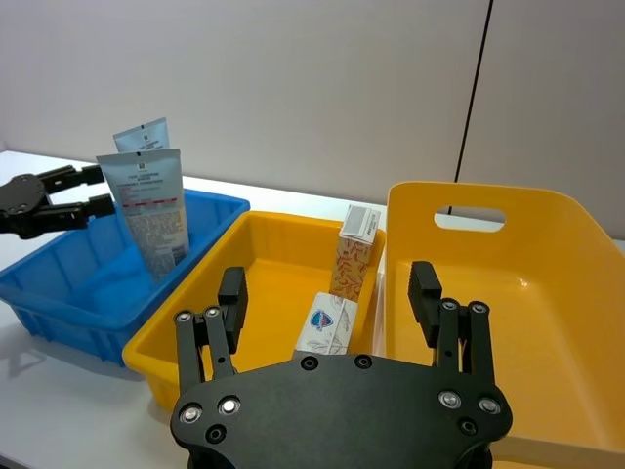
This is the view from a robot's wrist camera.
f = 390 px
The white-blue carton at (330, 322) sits 273 mm from the camera.
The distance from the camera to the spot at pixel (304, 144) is 608 mm.
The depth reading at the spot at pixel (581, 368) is 345 mm.
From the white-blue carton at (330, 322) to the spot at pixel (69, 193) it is 621 mm.
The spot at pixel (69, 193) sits 680 mm from the camera.
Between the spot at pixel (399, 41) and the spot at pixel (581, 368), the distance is 412 mm.
